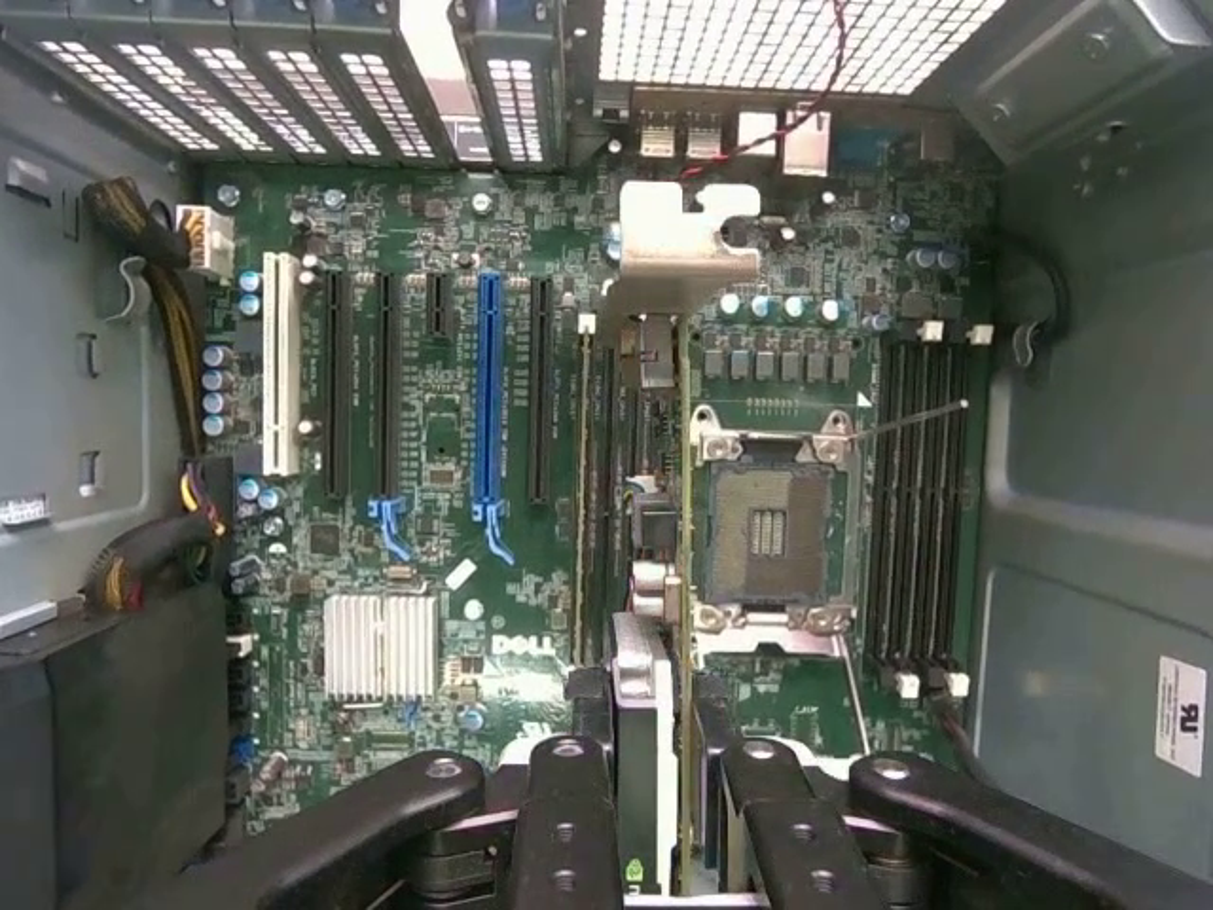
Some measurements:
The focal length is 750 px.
[request] Which way across the photo must the CPU socket be dragged so that it reaches the motherboard seen at (x=436, y=408)? Answer right or left.
[reply] Left.
[request] Does the CPU socket measure narrower than 3 cm? (Y/N)
[reply] N.
